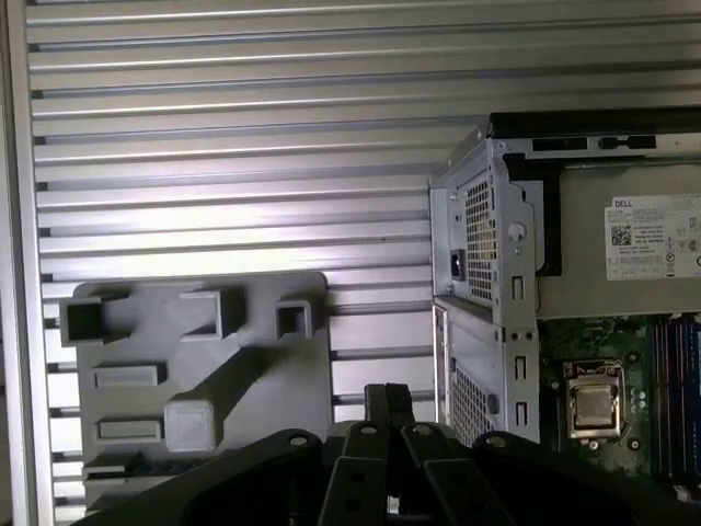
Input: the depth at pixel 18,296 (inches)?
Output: 14.9in.
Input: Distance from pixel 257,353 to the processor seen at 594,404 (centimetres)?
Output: 28.8cm.
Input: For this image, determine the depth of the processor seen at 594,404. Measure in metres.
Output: 0.362m.
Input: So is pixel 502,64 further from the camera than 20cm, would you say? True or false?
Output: True.
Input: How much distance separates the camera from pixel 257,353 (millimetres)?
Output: 370mm.
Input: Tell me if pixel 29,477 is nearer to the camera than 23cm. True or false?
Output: False.
